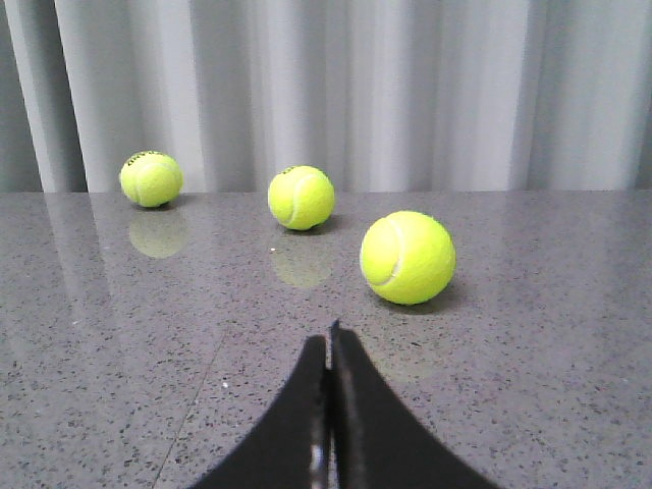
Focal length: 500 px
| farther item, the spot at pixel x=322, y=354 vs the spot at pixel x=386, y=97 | spot at pixel x=386, y=97 |
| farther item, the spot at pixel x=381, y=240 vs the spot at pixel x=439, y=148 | spot at pixel x=439, y=148 |
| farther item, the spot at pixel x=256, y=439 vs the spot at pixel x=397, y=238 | spot at pixel x=397, y=238 |
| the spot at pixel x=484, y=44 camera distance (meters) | 0.608 |
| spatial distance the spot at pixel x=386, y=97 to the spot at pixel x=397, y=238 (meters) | 0.337 |
